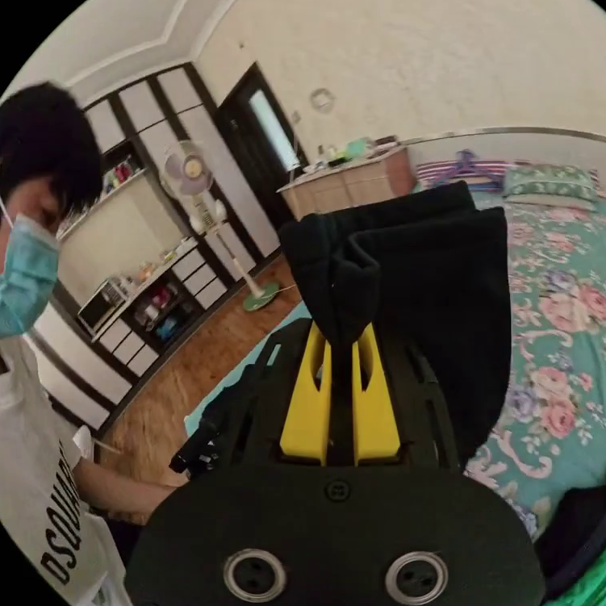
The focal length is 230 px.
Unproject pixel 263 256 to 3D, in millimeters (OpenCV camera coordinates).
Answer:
(-528, -614, 2954)

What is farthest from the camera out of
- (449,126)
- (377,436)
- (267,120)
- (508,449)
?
(267,120)

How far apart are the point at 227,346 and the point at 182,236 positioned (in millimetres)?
1508

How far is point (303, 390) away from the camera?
75mm

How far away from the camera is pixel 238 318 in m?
2.33

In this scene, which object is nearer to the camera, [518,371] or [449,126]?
[518,371]

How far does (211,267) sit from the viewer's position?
2599 mm

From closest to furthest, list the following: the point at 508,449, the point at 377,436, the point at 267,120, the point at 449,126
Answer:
1. the point at 377,436
2. the point at 508,449
3. the point at 449,126
4. the point at 267,120

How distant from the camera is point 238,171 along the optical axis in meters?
2.51

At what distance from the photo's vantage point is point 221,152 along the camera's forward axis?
2334 mm

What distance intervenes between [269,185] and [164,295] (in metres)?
1.85

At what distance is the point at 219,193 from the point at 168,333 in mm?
1748

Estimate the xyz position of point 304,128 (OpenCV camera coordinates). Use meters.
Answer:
(-0.037, -1.621, 1.775)

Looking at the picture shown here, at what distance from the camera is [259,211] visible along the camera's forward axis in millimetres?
2790

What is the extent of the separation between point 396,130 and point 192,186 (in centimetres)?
157.9

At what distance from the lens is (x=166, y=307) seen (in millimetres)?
2474

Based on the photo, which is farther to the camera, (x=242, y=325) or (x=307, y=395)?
(x=242, y=325)

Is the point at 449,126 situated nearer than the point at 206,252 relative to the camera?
Yes

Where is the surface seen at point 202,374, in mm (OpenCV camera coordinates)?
(-926, 627, 1919)

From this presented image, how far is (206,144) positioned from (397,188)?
228.0 cm

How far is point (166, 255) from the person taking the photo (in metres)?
2.43

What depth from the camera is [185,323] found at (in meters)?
2.58

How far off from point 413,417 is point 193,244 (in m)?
2.77
